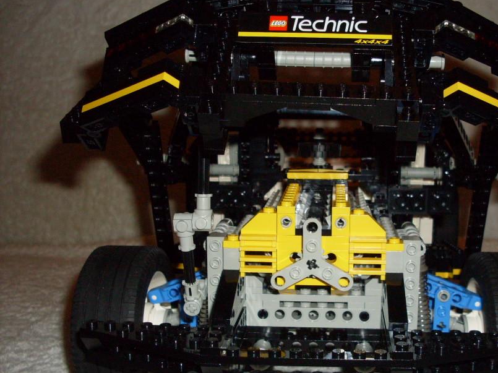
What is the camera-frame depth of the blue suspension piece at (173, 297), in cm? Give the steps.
Opposite edges: (148, 300), (204, 276)
True span across the view ≈ 3.2 cm
Span in the image = √((204 - 148)² + (300 - 276)²) = 61 px
Focal length ≈ 690 px
Distance = focal length · true span / span in the image = 690 · 3.2 / 61 = 36.2 cm
